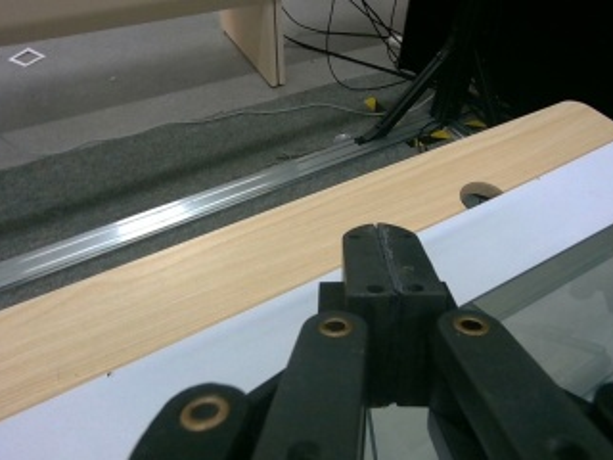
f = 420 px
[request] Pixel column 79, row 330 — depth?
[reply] The depth is 0.318 m.
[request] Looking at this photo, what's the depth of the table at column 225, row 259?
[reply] 0.358 m or so.
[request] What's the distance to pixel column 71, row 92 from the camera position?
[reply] Approximately 1.605 m.
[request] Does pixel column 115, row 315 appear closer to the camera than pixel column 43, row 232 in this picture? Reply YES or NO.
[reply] YES
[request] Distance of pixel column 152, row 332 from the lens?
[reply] Roughly 0.316 m.
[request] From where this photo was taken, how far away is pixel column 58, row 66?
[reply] I'd estimate 1.716 m.
